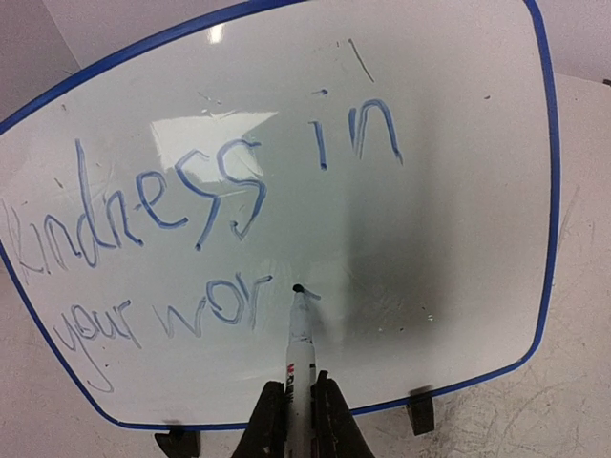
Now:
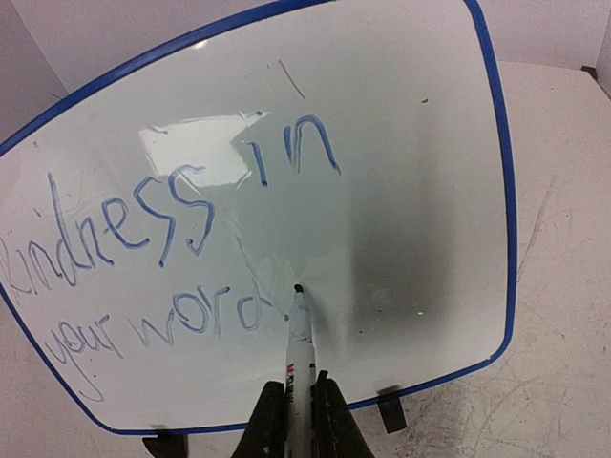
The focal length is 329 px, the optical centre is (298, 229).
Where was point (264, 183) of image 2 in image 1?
[323, 166]
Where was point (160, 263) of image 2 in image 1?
[197, 246]
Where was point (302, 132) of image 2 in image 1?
[367, 115]
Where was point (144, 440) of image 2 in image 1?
[156, 436]
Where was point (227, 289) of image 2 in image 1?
[269, 278]
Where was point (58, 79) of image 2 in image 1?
[72, 55]
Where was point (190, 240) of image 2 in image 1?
[234, 223]
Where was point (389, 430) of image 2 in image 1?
[416, 432]
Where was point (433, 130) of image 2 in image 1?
[493, 127]
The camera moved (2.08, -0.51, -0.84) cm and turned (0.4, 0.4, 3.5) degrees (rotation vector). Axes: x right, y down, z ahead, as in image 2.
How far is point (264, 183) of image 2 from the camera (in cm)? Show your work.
Match in image 1: (323, 166)
Lens distortion: small
With the camera's turn undone = (323, 166) rotated by (-0.4, -0.4, -3.5) degrees = (317, 167)
Disparity in x = 317 - 264 = 53 px
Pixels from centre = 317 - 298 = 19 px
Depth = (focal length · move right - pixels from centre · move ahead) / disparity = (329 · 2.08 - 19 · (-0.84)) / 53 = (684.32 - (-15.96)) / 53 = 700.28 / 53 = 13.2 cm
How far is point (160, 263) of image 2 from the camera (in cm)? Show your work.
Match in image 1: (197, 246)
Lens distortion: too large to triangulate
Depth by eye ≈ 14.4 cm
